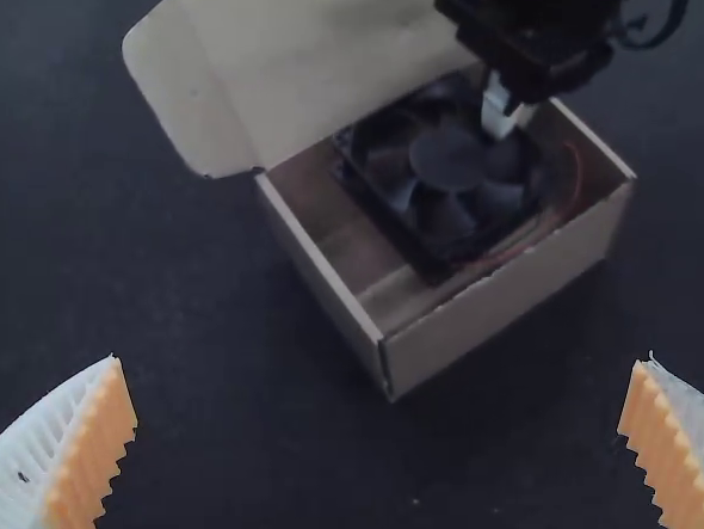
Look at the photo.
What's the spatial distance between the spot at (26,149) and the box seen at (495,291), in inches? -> Roughly 17.7 in.
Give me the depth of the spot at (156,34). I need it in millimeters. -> The camera is 303 mm from the spot at (156,34).
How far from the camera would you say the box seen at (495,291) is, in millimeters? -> 335 mm from the camera.
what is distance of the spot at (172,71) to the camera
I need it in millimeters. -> Roughly 302 mm from the viewpoint.
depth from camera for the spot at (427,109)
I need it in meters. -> Roughly 0.371 m.
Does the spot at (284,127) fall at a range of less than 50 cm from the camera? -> yes
